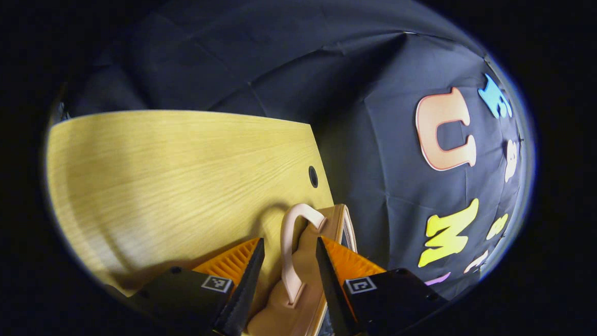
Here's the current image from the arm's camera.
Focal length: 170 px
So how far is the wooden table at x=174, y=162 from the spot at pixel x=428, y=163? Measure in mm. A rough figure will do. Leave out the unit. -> 547
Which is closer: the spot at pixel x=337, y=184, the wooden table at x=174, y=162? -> wooden table at x=174, y=162
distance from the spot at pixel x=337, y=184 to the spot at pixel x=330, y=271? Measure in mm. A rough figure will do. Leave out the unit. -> 412
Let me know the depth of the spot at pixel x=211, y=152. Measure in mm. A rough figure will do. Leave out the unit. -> 107
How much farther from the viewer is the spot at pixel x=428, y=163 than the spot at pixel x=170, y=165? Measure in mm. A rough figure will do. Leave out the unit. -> 297
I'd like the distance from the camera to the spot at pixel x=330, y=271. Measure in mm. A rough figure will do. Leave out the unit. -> 78
